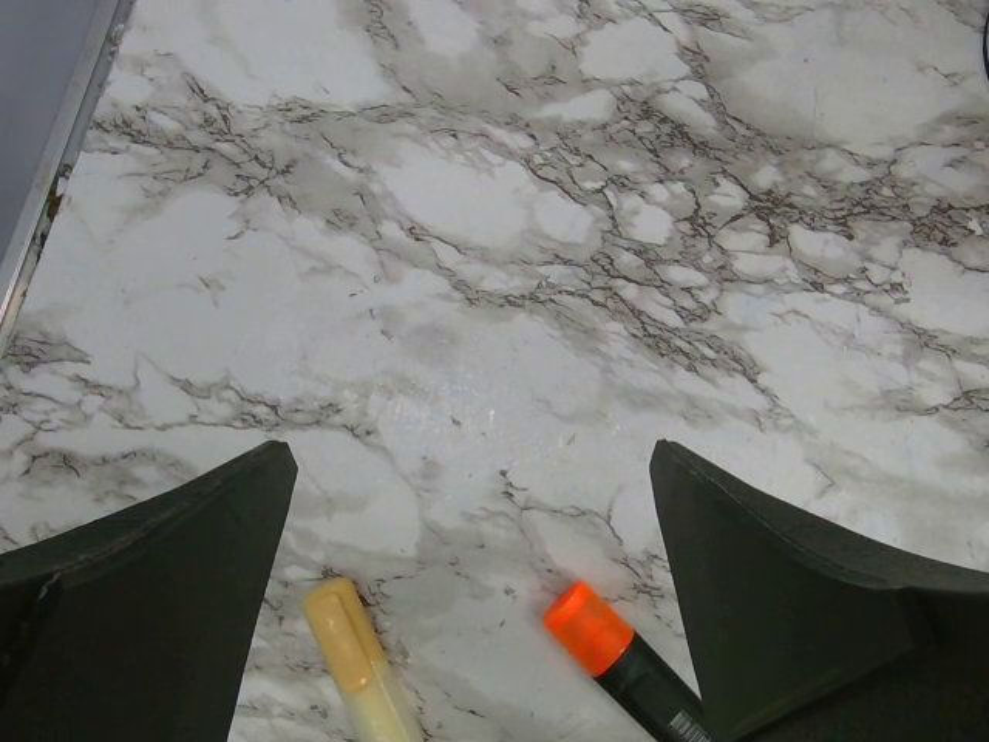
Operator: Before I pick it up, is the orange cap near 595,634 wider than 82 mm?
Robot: Nope
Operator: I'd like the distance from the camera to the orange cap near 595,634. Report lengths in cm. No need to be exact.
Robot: 26 cm.
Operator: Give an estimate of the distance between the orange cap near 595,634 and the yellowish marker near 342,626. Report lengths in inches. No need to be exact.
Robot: Around 4 in, point to point.
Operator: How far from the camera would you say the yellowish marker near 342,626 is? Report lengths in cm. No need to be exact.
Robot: 26 cm or so.
